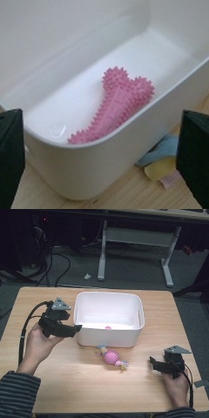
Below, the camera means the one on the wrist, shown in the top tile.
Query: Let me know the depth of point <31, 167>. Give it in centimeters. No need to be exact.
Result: 29 centimeters
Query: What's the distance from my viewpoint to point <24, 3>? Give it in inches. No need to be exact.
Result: 11 inches
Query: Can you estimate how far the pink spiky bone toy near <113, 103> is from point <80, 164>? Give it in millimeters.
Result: 136 millimeters
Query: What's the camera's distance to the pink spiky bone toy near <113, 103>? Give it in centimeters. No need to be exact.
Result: 30 centimeters
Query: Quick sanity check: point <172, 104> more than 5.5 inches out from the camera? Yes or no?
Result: yes
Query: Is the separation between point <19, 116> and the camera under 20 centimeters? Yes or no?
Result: yes
